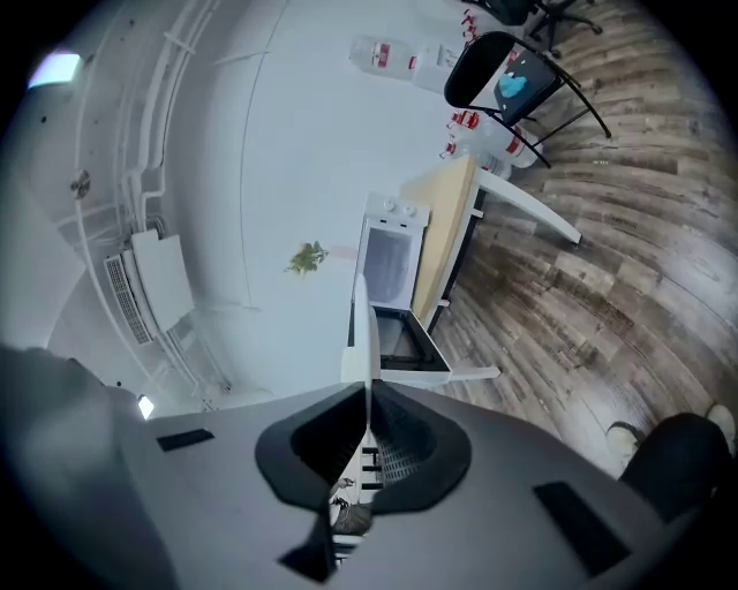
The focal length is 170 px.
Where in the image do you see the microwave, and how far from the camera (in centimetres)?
<391, 259>, 67.8 cm
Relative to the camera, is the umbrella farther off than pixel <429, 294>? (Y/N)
No umbrella in view, so I can't say.
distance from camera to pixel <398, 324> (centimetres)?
58.7 cm.
